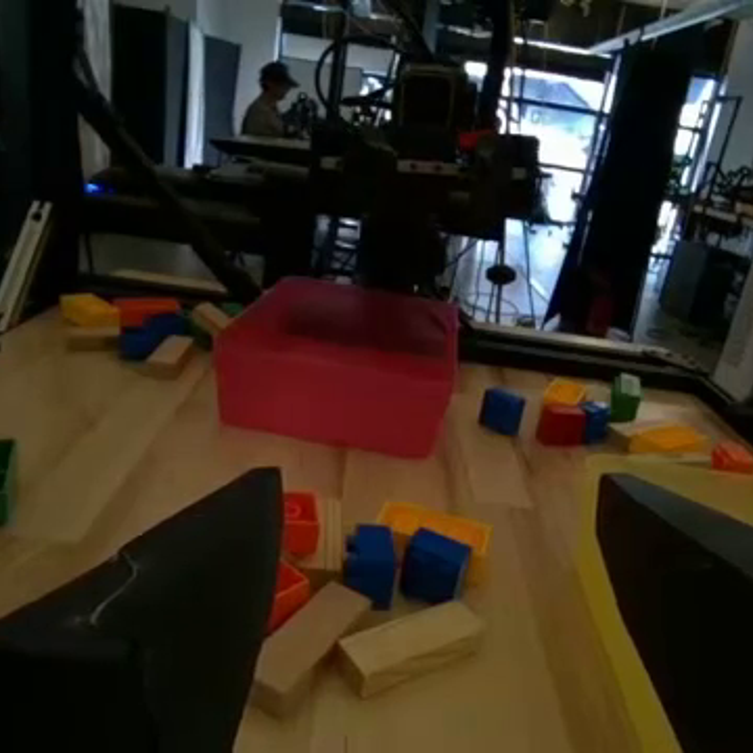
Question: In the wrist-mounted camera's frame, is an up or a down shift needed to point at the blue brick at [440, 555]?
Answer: down

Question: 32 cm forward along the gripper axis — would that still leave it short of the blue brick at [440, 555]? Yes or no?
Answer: no

